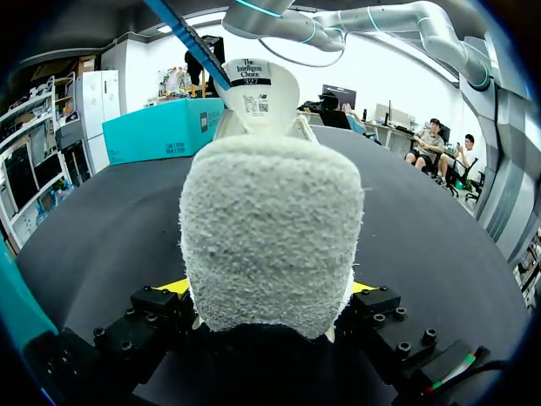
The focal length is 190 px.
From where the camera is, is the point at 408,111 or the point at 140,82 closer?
the point at 140,82

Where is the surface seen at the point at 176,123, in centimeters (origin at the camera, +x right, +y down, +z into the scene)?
(-21.2, -18.3, 35.1)

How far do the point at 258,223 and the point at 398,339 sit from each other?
2.50 inches

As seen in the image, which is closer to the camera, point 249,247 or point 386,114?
point 249,247

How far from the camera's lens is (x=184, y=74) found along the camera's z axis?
2.419m

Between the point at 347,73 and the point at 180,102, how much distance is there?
3268 mm

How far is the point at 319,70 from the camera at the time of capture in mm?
2402

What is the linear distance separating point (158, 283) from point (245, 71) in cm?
19.3

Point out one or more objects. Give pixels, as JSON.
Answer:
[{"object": "tongue", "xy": [260, 96]}]

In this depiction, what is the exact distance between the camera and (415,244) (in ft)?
0.549

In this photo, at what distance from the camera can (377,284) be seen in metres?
0.128

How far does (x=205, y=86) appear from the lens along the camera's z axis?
199.4cm

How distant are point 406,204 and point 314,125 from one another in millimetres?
775

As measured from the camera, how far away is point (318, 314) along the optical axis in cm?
5.4

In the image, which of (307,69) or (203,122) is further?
(307,69)

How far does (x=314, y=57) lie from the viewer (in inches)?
89.49

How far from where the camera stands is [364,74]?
7.770ft

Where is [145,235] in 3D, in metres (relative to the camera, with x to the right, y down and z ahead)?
(-0.139, 0.035, 0.169)
